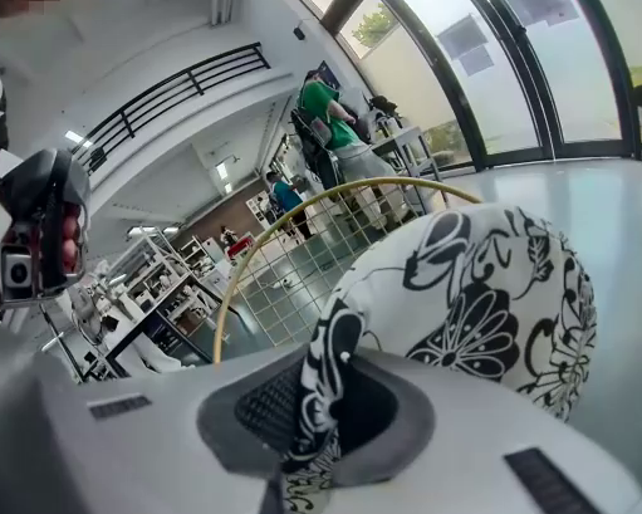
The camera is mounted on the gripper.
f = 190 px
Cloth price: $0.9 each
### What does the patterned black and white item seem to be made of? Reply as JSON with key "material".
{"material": "fabric"}

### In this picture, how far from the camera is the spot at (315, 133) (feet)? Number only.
4.4

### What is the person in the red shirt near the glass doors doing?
The shirt is green, not red; they're standing

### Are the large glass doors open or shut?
They look shut

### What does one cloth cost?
$0.9

